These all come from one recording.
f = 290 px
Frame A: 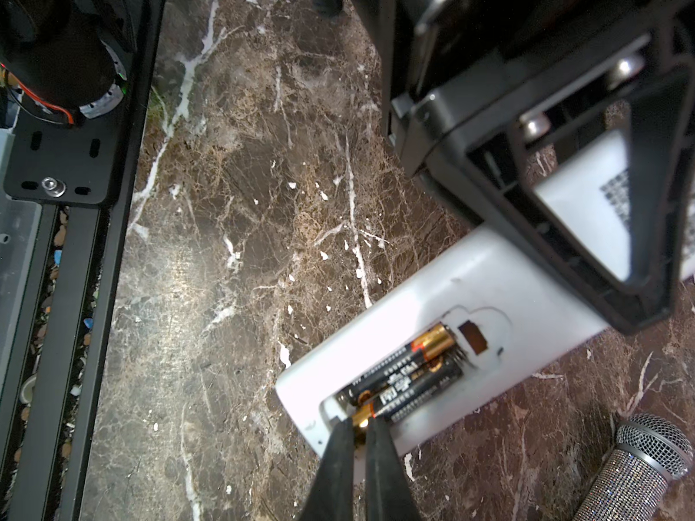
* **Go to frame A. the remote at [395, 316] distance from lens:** 0.095 m
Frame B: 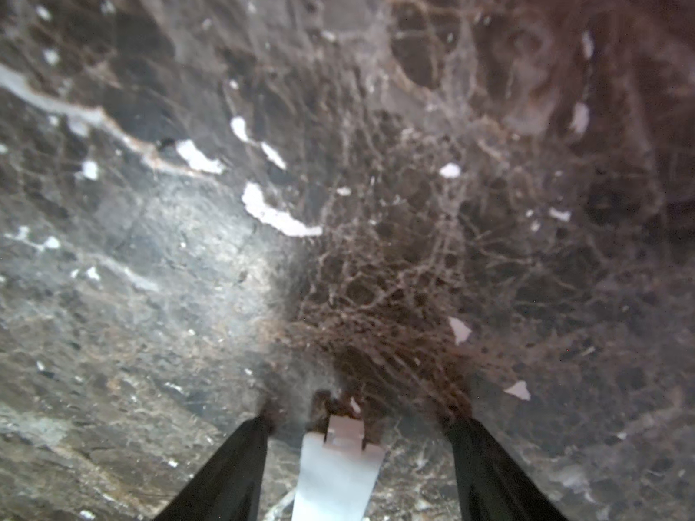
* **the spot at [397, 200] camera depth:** 0.072 m
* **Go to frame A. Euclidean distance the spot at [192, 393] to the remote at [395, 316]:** 0.212 m
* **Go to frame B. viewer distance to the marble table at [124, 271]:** 0.084 m
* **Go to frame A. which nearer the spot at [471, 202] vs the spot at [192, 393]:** The spot at [471, 202]
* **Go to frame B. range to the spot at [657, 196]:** 0.067 m
